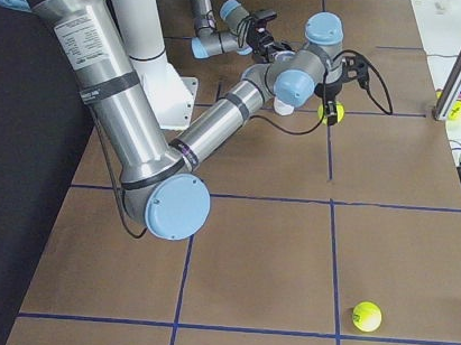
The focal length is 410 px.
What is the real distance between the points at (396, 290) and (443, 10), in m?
1.636
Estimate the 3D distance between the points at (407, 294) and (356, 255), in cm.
16.2
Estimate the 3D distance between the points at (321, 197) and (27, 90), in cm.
88.2
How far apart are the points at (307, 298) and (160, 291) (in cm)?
38.0
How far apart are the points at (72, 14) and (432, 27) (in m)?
1.856
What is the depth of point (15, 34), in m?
1.043
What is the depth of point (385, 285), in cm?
108.9
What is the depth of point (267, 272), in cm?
110.6
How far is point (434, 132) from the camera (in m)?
1.406
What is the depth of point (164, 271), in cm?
110.8
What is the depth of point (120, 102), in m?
0.640
